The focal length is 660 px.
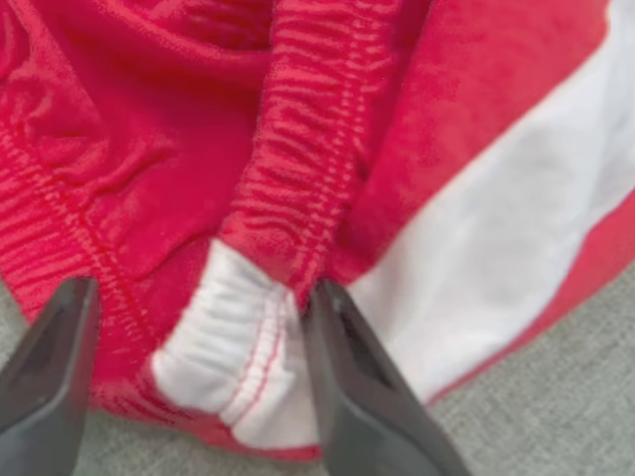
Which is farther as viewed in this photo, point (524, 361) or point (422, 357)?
point (524, 361)

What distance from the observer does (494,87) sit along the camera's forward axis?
95 millimetres

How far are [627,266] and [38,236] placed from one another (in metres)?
0.117

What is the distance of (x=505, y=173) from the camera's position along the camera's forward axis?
0.095 metres

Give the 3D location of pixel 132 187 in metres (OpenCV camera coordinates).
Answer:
(-0.033, -0.009, 0.114)

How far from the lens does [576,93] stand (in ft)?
0.316

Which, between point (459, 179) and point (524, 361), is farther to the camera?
point (524, 361)

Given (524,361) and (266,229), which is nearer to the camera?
(266,229)

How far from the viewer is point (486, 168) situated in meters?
0.095

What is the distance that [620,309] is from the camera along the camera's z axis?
0.143m

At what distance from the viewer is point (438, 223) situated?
0.095 metres

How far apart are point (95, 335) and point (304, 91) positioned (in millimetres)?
45

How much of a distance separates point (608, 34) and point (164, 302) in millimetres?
76

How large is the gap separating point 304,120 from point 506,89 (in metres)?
0.027

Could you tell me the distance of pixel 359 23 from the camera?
0.092 m

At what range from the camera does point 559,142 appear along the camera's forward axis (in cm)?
9.6

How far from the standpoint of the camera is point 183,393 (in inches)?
3.40

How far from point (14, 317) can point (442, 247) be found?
67 millimetres

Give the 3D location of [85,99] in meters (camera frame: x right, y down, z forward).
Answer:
(-0.040, -0.024, 0.110)

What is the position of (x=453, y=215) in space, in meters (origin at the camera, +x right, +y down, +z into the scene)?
(0.018, -0.003, 0.095)
